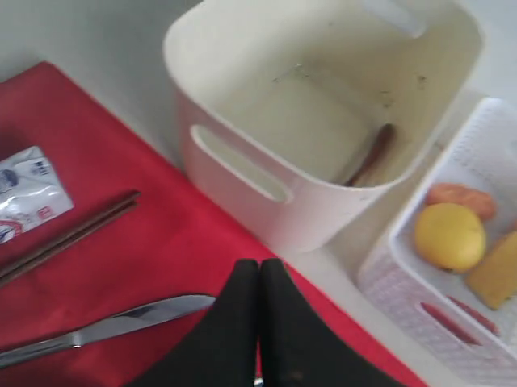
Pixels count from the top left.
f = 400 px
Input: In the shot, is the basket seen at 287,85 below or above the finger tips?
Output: above
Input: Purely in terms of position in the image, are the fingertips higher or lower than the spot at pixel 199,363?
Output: higher
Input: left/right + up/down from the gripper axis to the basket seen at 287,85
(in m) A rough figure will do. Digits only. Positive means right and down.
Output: 0.04, -0.02
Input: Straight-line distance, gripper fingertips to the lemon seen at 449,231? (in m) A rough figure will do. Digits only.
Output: 0.26
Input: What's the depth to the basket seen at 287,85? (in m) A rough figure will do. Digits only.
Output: 0.45
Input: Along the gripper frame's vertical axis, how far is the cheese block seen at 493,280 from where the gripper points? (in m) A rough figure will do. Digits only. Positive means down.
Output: 0.13
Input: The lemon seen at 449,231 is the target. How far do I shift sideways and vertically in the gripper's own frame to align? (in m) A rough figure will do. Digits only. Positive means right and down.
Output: 0.16, 0.08
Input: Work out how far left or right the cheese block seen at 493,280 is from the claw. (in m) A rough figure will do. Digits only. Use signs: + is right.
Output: 0.20
